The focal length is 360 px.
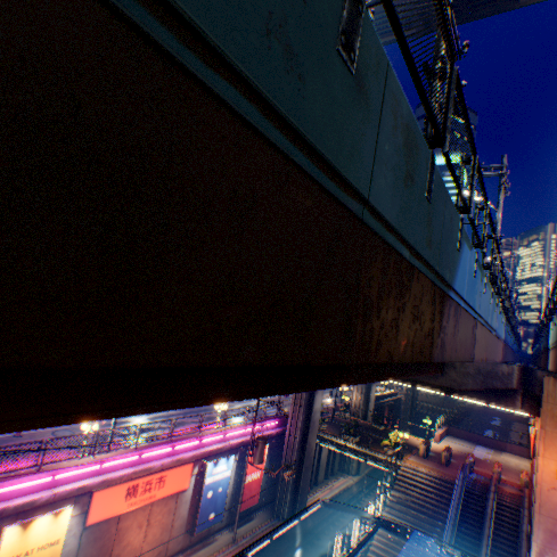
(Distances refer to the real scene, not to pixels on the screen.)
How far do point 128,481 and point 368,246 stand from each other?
865 inches

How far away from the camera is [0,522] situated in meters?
15.1

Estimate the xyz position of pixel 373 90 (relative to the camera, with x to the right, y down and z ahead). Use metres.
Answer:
(0.74, -1.47, 2.77)

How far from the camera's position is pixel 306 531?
31.1 meters

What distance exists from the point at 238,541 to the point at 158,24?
31345 millimetres

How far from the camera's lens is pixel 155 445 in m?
21.8

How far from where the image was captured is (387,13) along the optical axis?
264 centimetres

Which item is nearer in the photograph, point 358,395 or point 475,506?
point 475,506

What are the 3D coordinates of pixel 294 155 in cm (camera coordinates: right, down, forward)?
(9, -69, 201)

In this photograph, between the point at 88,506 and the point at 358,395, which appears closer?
the point at 88,506

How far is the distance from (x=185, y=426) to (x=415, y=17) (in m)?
30.7

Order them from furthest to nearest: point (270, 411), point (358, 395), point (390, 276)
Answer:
point (358, 395)
point (270, 411)
point (390, 276)

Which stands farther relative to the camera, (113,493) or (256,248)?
(113,493)

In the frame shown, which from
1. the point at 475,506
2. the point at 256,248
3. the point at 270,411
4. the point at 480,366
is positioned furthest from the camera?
the point at 270,411

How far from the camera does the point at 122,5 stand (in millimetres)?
1142

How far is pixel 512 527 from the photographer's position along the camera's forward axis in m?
24.0

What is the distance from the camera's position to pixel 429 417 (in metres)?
80.7

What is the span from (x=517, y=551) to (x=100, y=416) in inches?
1125

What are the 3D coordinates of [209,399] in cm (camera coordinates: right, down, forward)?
(-123, 213, 660)

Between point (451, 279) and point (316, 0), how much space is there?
5194mm

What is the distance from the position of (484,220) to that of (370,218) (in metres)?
6.86

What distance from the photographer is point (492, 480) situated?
26090 mm

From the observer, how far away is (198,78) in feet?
4.65
